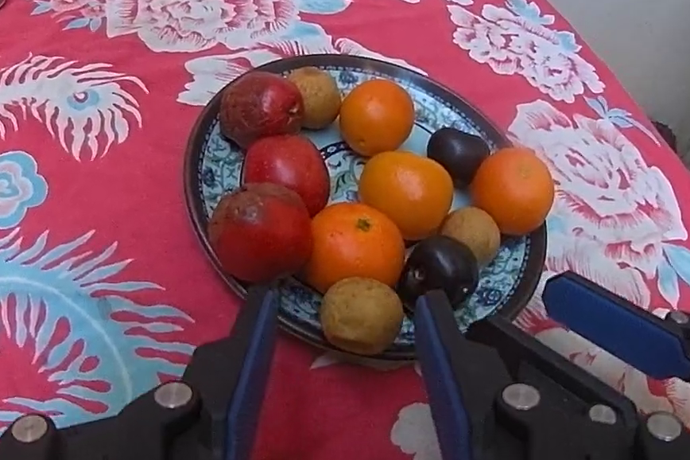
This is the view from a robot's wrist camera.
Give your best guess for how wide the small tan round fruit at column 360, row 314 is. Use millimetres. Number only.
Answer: 23
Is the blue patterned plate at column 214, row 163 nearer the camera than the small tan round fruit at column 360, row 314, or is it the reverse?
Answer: small tan round fruit
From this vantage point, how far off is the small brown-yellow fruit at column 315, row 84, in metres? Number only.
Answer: 0.196
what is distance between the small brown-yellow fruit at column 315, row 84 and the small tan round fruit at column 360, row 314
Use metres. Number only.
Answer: 0.102
